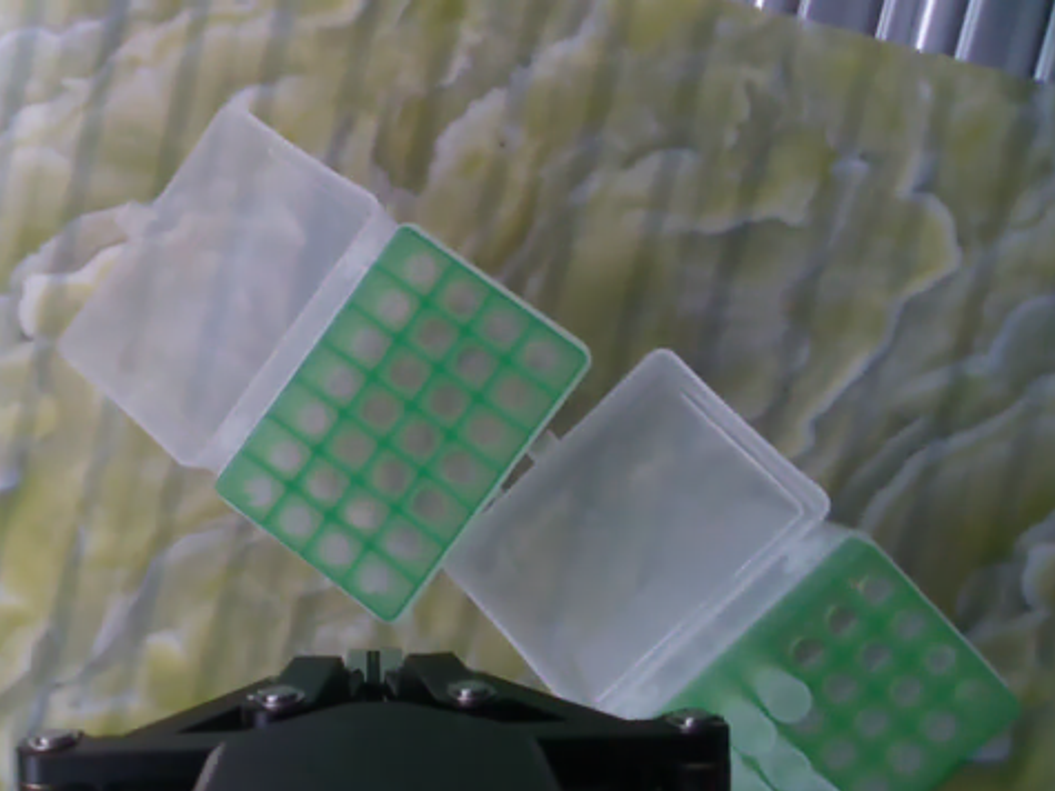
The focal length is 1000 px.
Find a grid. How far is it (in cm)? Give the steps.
Pixel: (434, 381)
Edges: (302, 554), (500, 289)
Size in the image = √((500 - 302)² + (554 - 289)²) = 331 px
Physical size ≈ 12.0 cm
Distance from the camera = focal length × physical size / size in the image = 1000 × 12.0 / 331 = 36.3 cm
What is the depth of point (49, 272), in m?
0.498
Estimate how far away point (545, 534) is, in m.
0.495
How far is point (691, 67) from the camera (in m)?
0.485
